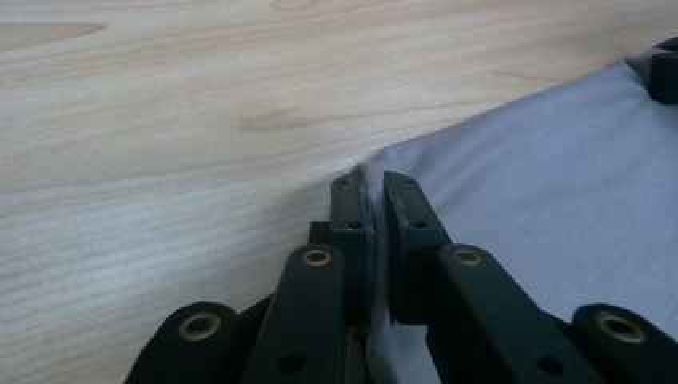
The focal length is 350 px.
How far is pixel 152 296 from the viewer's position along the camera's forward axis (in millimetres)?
94

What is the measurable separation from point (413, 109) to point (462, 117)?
2.2 centimetres

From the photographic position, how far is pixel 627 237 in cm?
11.8

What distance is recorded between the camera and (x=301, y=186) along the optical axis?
116mm

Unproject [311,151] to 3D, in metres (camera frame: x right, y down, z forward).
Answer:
(-0.010, -0.015, 0.123)

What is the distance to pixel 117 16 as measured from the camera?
0.129 m

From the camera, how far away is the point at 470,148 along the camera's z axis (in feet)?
0.407

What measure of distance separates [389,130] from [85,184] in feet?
0.335

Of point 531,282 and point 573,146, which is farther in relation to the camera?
point 573,146

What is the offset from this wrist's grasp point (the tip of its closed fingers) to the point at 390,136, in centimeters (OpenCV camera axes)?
(1.0, -2.9, 1.9)

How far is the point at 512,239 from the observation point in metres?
0.106

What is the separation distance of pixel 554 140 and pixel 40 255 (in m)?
0.177

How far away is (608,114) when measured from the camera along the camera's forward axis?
0.159 meters

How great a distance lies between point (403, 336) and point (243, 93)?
0.097 m

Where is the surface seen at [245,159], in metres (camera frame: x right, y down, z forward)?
(-0.031, -0.011, 0.116)

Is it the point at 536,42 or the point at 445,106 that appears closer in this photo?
the point at 445,106

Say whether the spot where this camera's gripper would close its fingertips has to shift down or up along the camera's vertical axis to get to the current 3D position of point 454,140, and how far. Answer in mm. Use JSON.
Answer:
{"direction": "up", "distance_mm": 26}

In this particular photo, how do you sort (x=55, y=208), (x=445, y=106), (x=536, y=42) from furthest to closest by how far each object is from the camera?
(x=536, y=42)
(x=445, y=106)
(x=55, y=208)

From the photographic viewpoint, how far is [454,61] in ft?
0.520

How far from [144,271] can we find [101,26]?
0.094 metres

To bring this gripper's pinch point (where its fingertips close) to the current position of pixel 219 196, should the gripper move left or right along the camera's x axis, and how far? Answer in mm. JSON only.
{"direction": "left", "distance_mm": 47}

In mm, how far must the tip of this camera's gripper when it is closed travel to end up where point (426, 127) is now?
49

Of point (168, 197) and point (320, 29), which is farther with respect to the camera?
point (320, 29)

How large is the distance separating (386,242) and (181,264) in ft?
0.191

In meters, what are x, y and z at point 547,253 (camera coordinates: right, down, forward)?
(0.064, 0.019, 0.106)

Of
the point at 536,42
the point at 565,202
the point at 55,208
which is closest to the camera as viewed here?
the point at 55,208

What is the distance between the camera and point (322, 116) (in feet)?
0.427
